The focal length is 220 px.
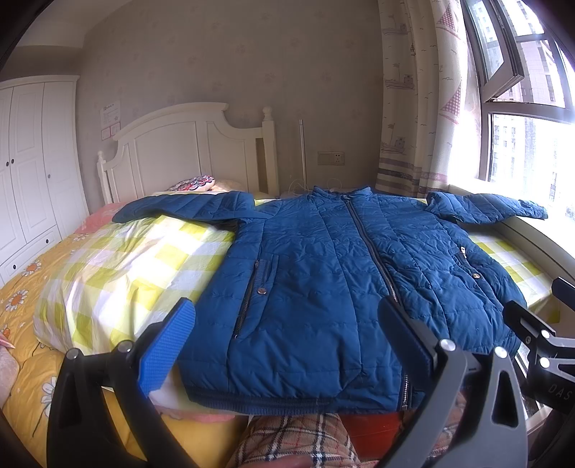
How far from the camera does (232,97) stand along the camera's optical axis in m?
1.215

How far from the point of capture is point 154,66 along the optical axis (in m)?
1.089

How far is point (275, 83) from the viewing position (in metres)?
1.163

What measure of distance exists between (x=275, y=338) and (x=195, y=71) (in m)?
1.667

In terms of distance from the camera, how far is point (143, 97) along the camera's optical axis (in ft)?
3.940

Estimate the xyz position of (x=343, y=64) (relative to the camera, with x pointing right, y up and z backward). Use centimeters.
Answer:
(35.3, 107.9, -106.5)

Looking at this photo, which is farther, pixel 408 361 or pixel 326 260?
pixel 326 260

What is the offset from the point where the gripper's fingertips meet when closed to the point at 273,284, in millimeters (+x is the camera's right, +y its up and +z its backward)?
(-17, -27, -151)

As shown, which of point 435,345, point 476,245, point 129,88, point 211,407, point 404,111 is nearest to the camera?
point 435,345

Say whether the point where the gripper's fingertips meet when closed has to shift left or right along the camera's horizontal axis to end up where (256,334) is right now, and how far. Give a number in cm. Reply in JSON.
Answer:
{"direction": "left", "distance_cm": 3.1}

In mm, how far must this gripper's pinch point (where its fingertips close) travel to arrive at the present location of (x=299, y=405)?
118

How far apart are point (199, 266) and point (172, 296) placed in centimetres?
8.9

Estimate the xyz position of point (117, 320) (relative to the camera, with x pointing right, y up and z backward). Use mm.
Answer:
(-225, -112, -215)

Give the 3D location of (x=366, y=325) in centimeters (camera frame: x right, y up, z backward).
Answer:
(7.7, -8.7, -19.8)

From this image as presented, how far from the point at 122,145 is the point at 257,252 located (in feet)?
5.758

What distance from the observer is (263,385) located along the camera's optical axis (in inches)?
6.43

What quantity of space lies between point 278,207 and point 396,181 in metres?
0.793

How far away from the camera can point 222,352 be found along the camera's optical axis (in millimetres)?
187

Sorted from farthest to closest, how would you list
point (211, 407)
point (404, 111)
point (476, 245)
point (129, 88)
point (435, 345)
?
1. point (129, 88)
2. point (404, 111)
3. point (476, 245)
4. point (211, 407)
5. point (435, 345)

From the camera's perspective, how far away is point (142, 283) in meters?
0.289

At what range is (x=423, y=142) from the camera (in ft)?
2.199

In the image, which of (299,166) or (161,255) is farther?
(299,166)

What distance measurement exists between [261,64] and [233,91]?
256mm

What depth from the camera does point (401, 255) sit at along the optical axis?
29.6 centimetres

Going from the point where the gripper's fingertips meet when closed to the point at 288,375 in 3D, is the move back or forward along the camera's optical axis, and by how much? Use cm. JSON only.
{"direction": "forward", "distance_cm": 3.8}

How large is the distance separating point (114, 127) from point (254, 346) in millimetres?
2081

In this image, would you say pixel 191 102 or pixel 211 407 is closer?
pixel 211 407
